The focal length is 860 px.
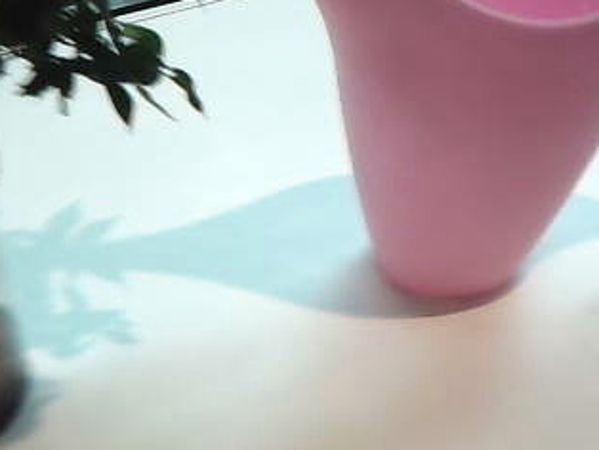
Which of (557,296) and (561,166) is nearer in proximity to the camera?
(561,166)

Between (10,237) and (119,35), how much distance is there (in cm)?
23.7

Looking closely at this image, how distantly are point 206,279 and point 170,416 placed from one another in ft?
0.33

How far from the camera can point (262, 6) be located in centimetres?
76.8

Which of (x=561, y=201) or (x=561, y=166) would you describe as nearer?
(x=561, y=166)

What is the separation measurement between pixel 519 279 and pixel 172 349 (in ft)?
0.67

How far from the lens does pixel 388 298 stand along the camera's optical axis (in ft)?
1.62

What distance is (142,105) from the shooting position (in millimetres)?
636

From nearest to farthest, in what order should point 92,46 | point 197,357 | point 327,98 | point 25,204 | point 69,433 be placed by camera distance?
point 92,46 < point 69,433 < point 197,357 < point 25,204 < point 327,98

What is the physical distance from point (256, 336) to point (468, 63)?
188 mm

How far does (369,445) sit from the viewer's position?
1.365 ft

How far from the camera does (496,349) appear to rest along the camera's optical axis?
46.8 centimetres

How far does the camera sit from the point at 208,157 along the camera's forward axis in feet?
1.94

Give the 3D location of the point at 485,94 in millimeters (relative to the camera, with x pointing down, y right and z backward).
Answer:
(-56, 79, -374)

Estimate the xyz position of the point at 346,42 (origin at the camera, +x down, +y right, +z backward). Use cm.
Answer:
(-7.9, 2.0, -37.5)

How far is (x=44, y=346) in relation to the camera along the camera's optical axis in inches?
17.82

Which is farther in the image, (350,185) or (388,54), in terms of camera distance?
(350,185)

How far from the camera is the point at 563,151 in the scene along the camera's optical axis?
414mm

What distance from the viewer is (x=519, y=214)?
0.45 m

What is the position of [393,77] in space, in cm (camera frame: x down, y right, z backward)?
(-6.4, 4.1, -37.8)

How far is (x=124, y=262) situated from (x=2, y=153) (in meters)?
0.15

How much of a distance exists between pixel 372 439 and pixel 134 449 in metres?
0.11

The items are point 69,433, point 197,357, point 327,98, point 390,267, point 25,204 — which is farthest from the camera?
point 327,98
